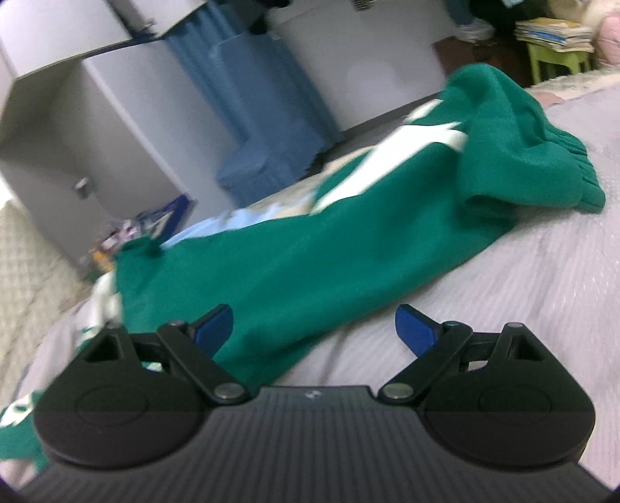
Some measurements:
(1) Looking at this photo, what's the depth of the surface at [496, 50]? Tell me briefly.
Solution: Maybe 105.9 centimetres.
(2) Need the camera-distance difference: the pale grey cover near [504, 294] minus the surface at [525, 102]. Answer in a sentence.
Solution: I'd say -5.0 centimetres.
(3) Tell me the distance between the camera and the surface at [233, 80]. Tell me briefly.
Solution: About 101.2 centimetres from the camera.
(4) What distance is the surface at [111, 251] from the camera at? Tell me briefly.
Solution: 107.1 centimetres from the camera.
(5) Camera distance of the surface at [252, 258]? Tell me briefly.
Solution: About 28.3 centimetres from the camera.
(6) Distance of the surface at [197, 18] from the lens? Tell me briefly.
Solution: 136.4 centimetres.
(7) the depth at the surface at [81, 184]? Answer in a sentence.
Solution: I'd estimate 108.7 centimetres.
